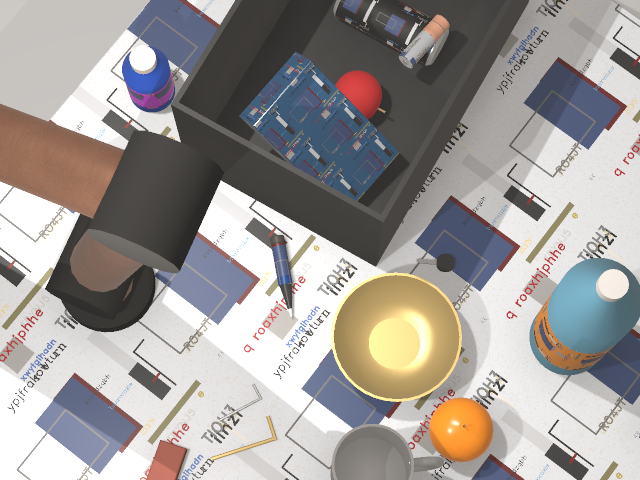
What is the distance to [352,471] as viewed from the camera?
1.911m

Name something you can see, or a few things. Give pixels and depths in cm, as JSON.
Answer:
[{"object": "marker", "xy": [282, 269], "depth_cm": 195.1}, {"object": "bottle", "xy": [585, 316], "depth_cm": 169.4}]

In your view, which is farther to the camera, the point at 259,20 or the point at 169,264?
the point at 259,20

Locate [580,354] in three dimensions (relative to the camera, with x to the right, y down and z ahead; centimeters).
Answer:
(28.0, 12.3, 180.0)

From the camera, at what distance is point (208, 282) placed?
1.964 m

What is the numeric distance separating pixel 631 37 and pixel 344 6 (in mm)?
354

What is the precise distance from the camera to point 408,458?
183.7cm

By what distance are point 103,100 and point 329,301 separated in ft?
1.202

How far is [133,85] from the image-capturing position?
1930mm

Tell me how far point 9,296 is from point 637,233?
74.3 cm

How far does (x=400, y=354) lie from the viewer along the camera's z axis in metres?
1.942

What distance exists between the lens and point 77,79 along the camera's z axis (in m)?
2.814

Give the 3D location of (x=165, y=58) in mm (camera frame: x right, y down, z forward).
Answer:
(-179, -210, 1937)

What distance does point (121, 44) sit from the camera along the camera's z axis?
2.031 m

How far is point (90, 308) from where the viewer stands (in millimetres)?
1847

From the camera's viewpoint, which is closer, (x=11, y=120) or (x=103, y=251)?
(x=11, y=120)

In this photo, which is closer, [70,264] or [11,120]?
[11,120]

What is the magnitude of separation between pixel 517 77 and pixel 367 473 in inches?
20.11
